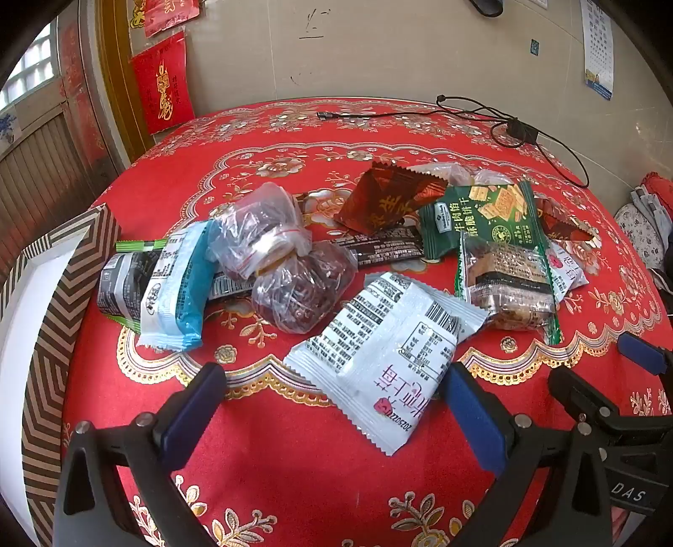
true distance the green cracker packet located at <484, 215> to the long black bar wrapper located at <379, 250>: 8 cm
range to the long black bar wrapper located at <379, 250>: 15 cm
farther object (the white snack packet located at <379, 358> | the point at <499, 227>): the point at <499, 227>
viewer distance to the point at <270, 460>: 9 cm
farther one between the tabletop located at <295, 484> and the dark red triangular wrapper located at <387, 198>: the dark red triangular wrapper
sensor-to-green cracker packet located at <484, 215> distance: 15 cm
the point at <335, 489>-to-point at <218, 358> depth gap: 4 cm
